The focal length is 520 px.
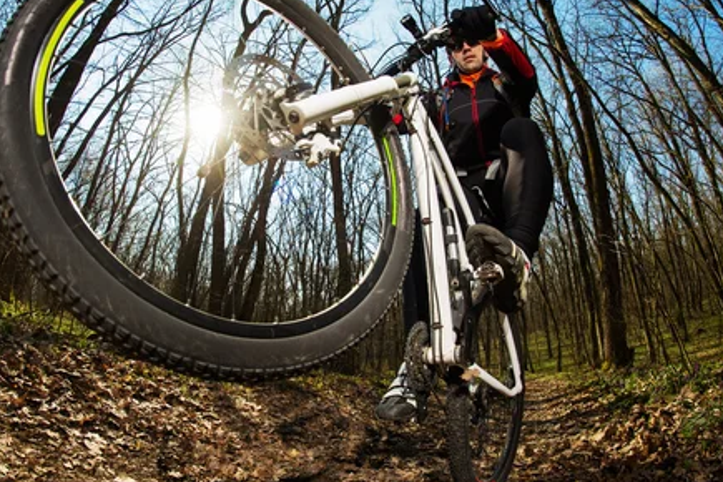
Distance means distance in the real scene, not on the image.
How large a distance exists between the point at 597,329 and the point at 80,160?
1664 cm

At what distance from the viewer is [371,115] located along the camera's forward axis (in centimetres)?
222

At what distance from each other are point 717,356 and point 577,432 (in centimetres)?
693

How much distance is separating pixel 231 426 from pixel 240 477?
1357 mm

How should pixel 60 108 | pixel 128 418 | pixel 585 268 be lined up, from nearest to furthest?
pixel 60 108
pixel 128 418
pixel 585 268

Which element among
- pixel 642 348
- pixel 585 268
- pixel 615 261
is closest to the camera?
pixel 615 261

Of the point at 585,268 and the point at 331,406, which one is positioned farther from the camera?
the point at 585,268

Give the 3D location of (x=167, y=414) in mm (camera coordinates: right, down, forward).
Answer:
(-2108, 1875, 5551)

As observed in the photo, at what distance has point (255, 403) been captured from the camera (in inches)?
274

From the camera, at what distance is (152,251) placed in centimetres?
144

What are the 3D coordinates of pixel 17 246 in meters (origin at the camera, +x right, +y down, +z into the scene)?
(-0.77, 0.01, 1.11)

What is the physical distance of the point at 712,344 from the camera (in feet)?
51.3

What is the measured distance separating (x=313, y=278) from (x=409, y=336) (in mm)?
550

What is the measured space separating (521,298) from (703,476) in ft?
9.13

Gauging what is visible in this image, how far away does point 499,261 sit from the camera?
90.8 inches

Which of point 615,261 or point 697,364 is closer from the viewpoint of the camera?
point 697,364

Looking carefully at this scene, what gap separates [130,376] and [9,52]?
18.9 feet

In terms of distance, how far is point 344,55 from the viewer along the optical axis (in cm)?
213

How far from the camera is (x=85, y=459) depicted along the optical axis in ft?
13.3

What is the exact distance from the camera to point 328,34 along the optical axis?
6.92 feet

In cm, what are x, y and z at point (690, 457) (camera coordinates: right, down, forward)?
(269, 178, 459)

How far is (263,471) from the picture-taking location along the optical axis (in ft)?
15.8

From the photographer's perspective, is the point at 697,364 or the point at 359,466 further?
the point at 697,364
